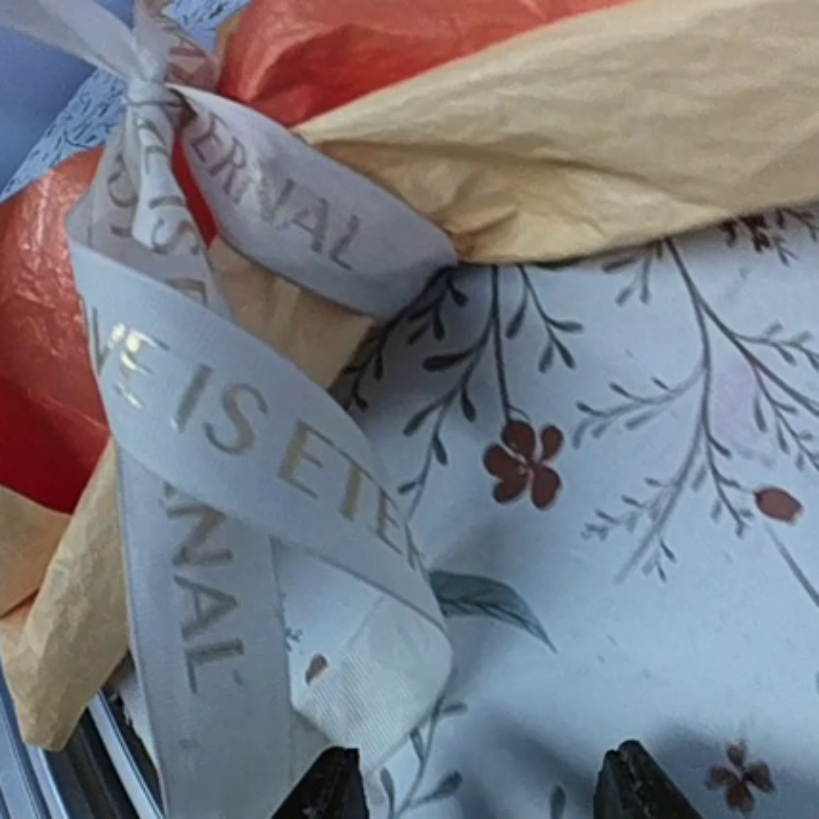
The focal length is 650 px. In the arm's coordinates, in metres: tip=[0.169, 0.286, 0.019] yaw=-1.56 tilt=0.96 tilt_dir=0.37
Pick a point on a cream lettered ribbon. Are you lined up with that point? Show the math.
Cream lettered ribbon: pixel (245, 464)
Where the gripper would land, going straight down: (512, 767)
Offset right in the picture ≈ -0.011 m
Offset up in the picture ≈ 0.039 m
Picture right, in the arm's axes = (cos(yaw), sin(yaw)) = (cos(-1.56), sin(-1.56)) = (0.011, -1.000)
Picture up, in the arm's axes = (-sin(yaw), cos(yaw)) = (1.000, 0.011)
Move = offset right × picture right + offset up × picture up = -0.011 × (0.011, -1.000) + 0.039 × (1.000, 0.011) = (0.039, 0.011) m
Goal = tip + move = (0.169, 0.286) + (0.039, 0.011) = (0.208, 0.297) m
Distance to move = √(0.039² + 0.011²) = 0.041 m
Lined up (within 0.02 m)? 0.041 ≥ 0.02, so no
